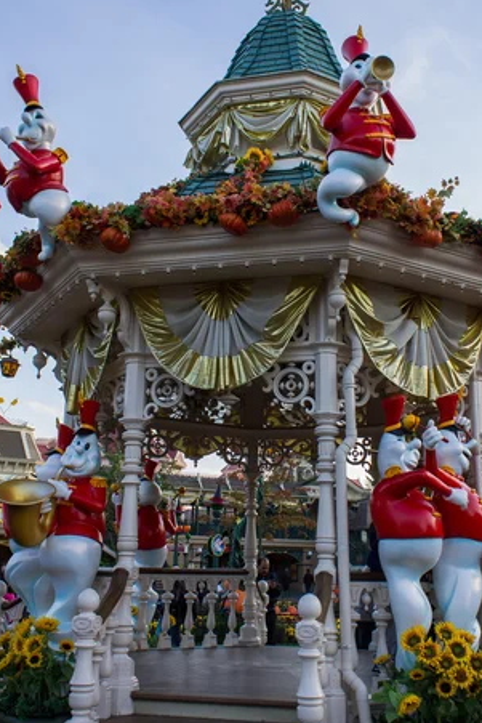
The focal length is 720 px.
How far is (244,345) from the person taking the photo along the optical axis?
6478 mm

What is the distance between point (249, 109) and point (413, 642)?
22.4ft

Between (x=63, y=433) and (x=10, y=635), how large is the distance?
2003mm

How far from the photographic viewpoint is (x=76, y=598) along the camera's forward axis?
6528 mm

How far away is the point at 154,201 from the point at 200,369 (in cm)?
153

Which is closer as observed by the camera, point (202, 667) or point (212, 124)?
point (202, 667)

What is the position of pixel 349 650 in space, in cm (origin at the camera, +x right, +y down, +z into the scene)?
(86, 227, 560)

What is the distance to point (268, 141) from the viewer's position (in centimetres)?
920

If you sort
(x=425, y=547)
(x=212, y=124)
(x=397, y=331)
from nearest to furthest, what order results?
(x=425, y=547)
(x=397, y=331)
(x=212, y=124)

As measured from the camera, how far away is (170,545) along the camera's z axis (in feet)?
136

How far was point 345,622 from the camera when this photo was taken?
5.70 meters

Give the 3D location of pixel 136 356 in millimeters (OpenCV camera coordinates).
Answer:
(-996, -46, 6900)

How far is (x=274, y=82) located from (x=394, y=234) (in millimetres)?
4202

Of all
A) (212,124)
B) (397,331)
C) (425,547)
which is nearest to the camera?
(425,547)

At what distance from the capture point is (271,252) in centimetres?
620

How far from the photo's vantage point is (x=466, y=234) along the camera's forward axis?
642 cm

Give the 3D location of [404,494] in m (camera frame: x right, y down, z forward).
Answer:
(1.33, 1.08, 5.81)

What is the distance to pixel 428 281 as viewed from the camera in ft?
21.7

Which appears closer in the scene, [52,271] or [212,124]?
[52,271]

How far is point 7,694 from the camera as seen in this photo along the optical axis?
244 inches

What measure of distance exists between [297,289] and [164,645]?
19.1 feet

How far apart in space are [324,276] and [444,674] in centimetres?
338

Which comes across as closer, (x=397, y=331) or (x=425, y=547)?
(x=425, y=547)
